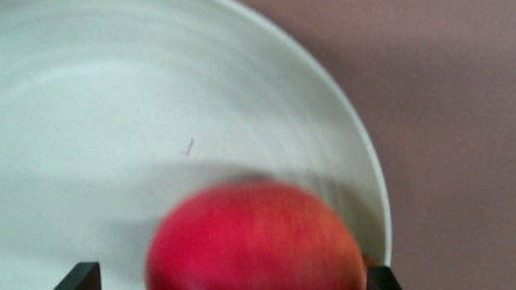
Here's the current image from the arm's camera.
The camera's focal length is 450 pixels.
Input: Which direction and how far sideways to align the fingertips with the red apple seen at 255,284? I need it in centimetres.
Output: right: 0.7
Input: Which direction and how far sideways to align the fingertips with the plate seen at 66,121? I need it in centimetres.
Output: left: 6.9
Input: How far forward of the tool tip is the plate seen at 66,121, along the tool axis? I need it in centimetres. Leave out the unit.
Output: 2.2
